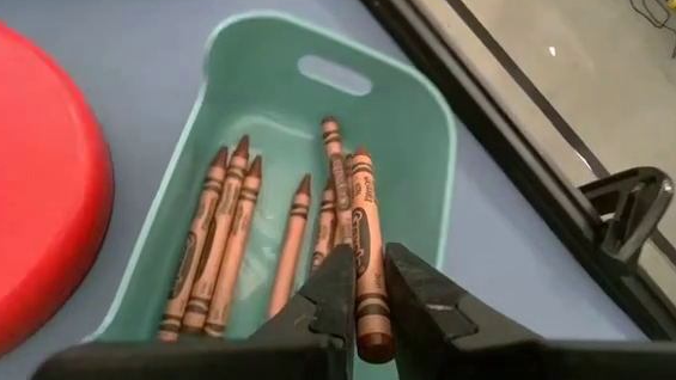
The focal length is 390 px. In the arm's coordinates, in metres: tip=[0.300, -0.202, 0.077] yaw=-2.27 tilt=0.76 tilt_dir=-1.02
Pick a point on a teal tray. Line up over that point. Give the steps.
Teal tray: pixel (265, 100)
Going straight down, the gripper lands at: (304, 301)
Offset right in the picture ≈ -0.027 m
Offset up in the picture ≈ 0.092 m
Picture right, in the arm's axes = (cos(yaw), sin(yaw)) = (cos(-2.27), sin(-2.27)) = (-0.644, -0.765)
Picture up, in the arm's axes = (-sin(yaw), cos(yaw)) = (0.765, -0.644)
Move = offset right × picture right + offset up × picture up = -0.027 × (-0.644, -0.765) + 0.092 × (0.765, -0.644) = (0.088, -0.039) m
New position = tip + move = (0.300, -0.202) + (0.088, -0.039) = (0.388, -0.241) m
Distance to move = √(0.088² + (-0.039)²) = 0.096 m
Lined up before moving (within 0.02 m)? 0.096 ≥ 0.02, so no
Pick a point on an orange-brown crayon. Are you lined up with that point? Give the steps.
Orange-brown crayon: pixel (201, 226)
Going straight down, the gripper lands at: (304, 301)
Offset right in the picture ≈ -0.049 m
Offset up in the picture ≈ 0.029 m
Picture right, in the arm's axes = (cos(yaw), sin(yaw)) = (cos(-2.27), sin(-2.27)) = (-0.644, -0.765)
Picture up, in the arm's axes = (-sin(yaw), cos(yaw)) = (0.765, -0.644)
Move = offset right × picture right + offset up × picture up = -0.049 × (-0.644, -0.765) + 0.029 × (0.765, -0.644) = (0.054, 0.019) m
New position = tip + move = (0.300, -0.202) + (0.054, 0.019) = (0.354, -0.183) m
Distance to move = √(0.054² + 0.019²) = 0.057 m
Lined up (within 0.02 m)? 0.057 ≥ 0.02, so no
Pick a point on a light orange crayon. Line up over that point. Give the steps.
Light orange crayon: pixel (376, 347)
Going straight down, the gripper lands at: (304, 301)
Offset right in the picture ≈ -0.008 m (measured parallel to the ground, though from here the point appears right of the landing spot)
Offset up in the picture ≈ -0.020 m
Picture right, in the arm's axes = (cos(yaw), sin(yaw)) = (cos(-2.27), sin(-2.27)) = (-0.644, -0.765)
Picture up, in the arm's axes = (-sin(yaw), cos(yaw)) = (0.765, -0.644)
Move = offset right × picture right + offset up × picture up = -0.008 × (-0.644, -0.765) + (-0.020) × (0.765, -0.644) = (-0.010, 0.019) m
New position = tip + move = (0.300, -0.202) + (-0.010, 0.019) = (0.290, -0.183) m
Distance to move = √((-0.010)² + 0.019²) = 0.021 m
Lined up before moving (within 0.02 m)? 0.021 ≥ 0.02, so no
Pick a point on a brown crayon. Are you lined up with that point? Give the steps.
Brown crayon: pixel (198, 305)
Going straight down, the gripper lands at: (304, 301)
Offset right in the picture ≈ -0.046 m
Offset up in the picture ≈ -0.004 m
Picture right, in the arm's axes = (cos(yaw), sin(yaw)) = (cos(-2.27), sin(-2.27)) = (-0.644, -0.765)
Picture up, in the arm's axes = (-sin(yaw), cos(yaw)) = (0.765, -0.644)
Move = offset right × picture right + offset up × picture up = -0.046 × (-0.644, -0.765) + (-0.004) × (0.765, -0.644) = (0.027, 0.038) m
New position = tip + move = (0.300, -0.202) + (0.027, 0.038) = (0.327, -0.164) m
Distance to move = √(0.027² + 0.038²) = 0.047 m
Lined up (within 0.02 m)? 0.047 ≥ 0.02, so no
